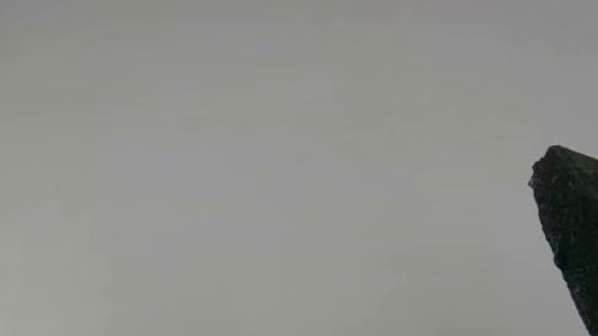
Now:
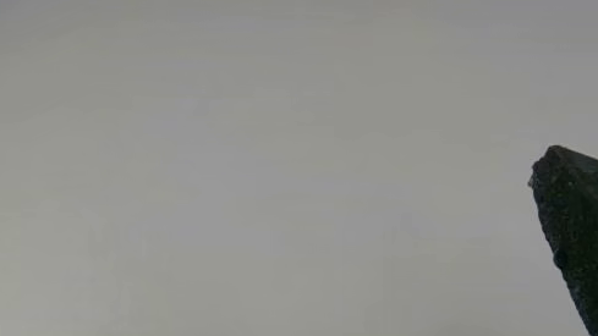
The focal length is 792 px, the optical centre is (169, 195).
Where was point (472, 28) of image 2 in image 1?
[471, 29]
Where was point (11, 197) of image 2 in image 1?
[12, 196]
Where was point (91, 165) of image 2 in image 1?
[91, 165]
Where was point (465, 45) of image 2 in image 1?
[463, 46]
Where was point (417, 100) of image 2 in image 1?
[416, 101]
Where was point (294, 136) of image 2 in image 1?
[293, 136]
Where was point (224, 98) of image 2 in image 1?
[223, 98]
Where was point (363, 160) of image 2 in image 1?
[362, 160]
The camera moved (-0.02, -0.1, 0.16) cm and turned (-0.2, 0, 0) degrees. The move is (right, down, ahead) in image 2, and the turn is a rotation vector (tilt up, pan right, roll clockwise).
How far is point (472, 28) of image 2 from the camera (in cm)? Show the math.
In image 1: (471, 29)
Lens distortion: small
Without the rotation = (471, 29) rotated by (0.2, 0, 0) degrees = (471, 26)
Parallax in y = 26 - 28 = -2 px, too small to triangulate
Depth ≈ 40.7 cm
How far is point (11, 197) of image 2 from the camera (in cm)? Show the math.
In image 1: (12, 196)
Lens distortion: small
Without the rotation = (12, 196) rotated by (0.2, 0, 0) degrees = (12, 193)
Parallax in y = 193 - 197 = -4 px, too small to triangulate
Depth ≈ 32.5 cm
